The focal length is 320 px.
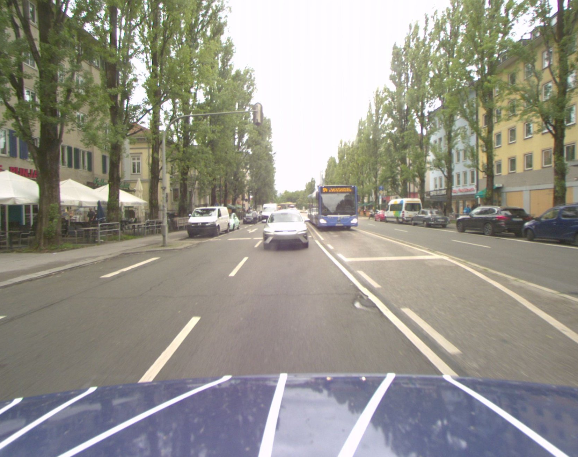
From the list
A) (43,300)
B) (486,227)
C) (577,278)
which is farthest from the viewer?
(486,227)

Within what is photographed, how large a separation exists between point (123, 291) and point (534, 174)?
34.7 meters

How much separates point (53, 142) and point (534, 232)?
20978 millimetres

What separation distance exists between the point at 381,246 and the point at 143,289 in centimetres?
921

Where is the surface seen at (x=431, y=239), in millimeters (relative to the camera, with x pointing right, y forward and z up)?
(7475, 16922, -531)

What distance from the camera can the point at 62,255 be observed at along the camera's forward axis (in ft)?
41.1

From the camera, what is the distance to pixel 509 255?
11.0m

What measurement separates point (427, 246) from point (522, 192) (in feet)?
79.4

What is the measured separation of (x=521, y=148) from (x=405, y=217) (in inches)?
512

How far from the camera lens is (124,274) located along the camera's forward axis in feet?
28.7

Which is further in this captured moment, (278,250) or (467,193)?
(467,193)

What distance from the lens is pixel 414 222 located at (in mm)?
28750

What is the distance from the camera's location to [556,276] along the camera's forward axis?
302 inches

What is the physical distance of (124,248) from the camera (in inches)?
573

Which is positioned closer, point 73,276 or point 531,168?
point 73,276

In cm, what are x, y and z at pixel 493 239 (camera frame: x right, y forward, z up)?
(1036, 1635, -55)

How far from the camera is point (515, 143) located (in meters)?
31.5

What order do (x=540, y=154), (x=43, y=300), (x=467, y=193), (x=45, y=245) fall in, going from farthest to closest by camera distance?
(x=467, y=193) → (x=540, y=154) → (x=45, y=245) → (x=43, y=300)

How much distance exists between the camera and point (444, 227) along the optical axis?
26.0 metres

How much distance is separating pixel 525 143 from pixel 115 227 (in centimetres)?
3543

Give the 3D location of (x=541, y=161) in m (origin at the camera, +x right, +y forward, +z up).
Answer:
(22.35, 28.31, 5.95)

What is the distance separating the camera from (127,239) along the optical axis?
18190 mm

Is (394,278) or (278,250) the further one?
(278,250)
